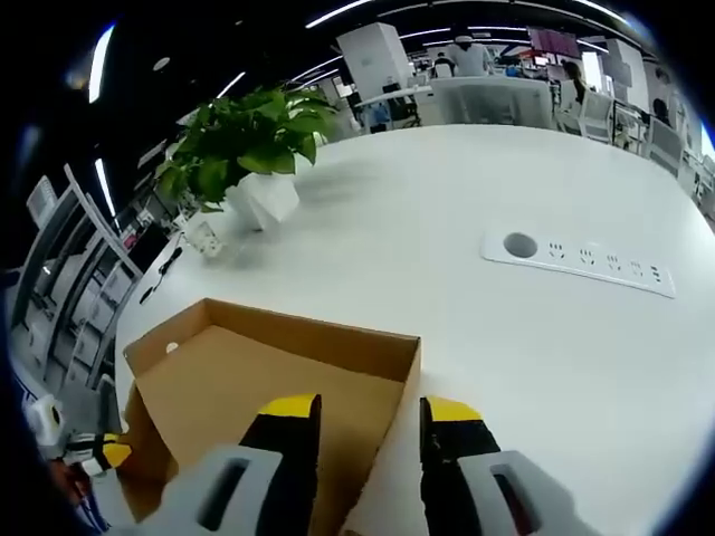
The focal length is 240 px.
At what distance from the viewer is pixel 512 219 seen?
25.5 centimetres

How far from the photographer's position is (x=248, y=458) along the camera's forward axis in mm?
52

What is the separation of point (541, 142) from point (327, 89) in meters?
5.859

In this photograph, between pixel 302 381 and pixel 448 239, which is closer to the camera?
pixel 302 381

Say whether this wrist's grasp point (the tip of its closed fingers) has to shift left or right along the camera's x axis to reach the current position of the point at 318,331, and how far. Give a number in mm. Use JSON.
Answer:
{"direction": "left", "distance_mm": 51}

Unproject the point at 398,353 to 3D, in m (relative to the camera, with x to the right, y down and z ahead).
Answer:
(0.021, 0.046, 0.160)

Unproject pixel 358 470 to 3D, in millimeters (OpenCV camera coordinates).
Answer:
(-7, 116, 117)

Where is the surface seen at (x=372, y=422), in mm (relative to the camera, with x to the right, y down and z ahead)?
(3, 95, 148)

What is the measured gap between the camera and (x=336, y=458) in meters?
0.125

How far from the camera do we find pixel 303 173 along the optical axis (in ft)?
2.173

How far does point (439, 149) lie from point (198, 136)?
50.6 cm

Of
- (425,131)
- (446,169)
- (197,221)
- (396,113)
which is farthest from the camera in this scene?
(396,113)

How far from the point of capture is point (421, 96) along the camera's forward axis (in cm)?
201.9

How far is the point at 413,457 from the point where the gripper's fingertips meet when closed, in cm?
7.2

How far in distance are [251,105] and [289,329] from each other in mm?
387

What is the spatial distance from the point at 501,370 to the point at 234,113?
50.1 cm

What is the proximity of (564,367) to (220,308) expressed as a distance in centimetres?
36.7

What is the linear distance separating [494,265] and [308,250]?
25.8cm

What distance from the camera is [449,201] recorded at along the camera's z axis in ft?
1.043

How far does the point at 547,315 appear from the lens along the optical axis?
0.546 ft

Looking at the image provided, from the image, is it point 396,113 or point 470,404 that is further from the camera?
point 396,113

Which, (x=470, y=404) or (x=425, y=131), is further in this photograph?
(x=425, y=131)

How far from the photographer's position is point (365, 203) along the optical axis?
1.268 feet

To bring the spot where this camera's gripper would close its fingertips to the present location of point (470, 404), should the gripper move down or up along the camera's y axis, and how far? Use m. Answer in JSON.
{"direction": "down", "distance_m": 0.032}

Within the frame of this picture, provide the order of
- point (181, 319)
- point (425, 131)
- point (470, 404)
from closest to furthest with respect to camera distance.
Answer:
point (470, 404), point (181, 319), point (425, 131)

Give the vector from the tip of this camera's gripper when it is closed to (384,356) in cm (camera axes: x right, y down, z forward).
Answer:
(0.1, -0.5, 3.9)

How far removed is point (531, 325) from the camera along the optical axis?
168 millimetres
